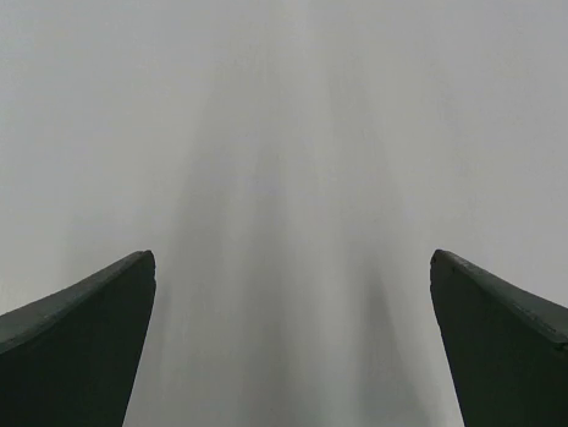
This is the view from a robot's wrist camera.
Estimate the distance between the camera and pixel (60, 202). Answer in a sentence.
Answer:
In camera coordinates, pixel (60, 202) has a depth of 23.5 centimetres.
How far is pixel (409, 29) from me, looking through this camera? Answer in a sentence.
Answer:
The camera sees pixel (409, 29) at a depth of 27.7 centimetres.
I'm wondering how far pixel (351, 162) is from pixel (534, 47). Answer in a sentence.
Answer:
From pixel (534, 47) to pixel (351, 162) it is 13.2 centimetres.
Tell me the distance from the viewpoint to pixel (34, 231). Answer in a sentence.
Answer:
The picture puts pixel (34, 231) at a depth of 22.8 centimetres.
